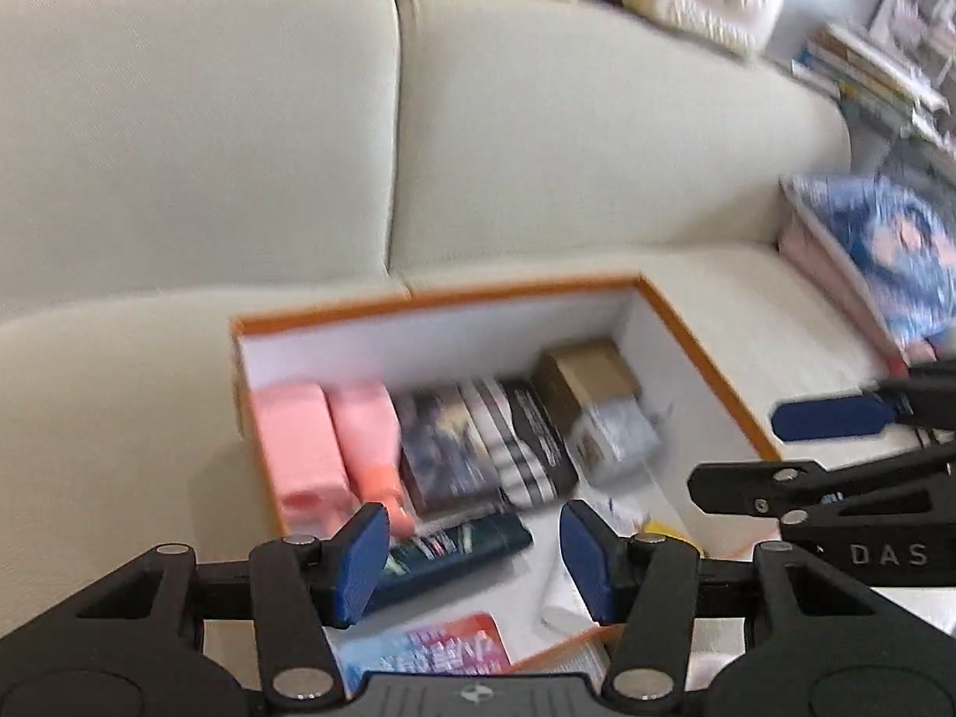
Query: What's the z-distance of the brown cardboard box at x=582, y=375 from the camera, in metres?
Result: approx. 0.41 m
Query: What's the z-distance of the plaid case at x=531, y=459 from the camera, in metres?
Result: approx. 0.38 m
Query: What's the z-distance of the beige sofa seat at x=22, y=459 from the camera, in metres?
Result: approx. 0.30 m
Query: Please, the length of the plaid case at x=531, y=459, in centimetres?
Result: approx. 9 cm
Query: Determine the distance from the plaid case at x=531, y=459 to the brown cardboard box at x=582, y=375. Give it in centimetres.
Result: approx. 8 cm
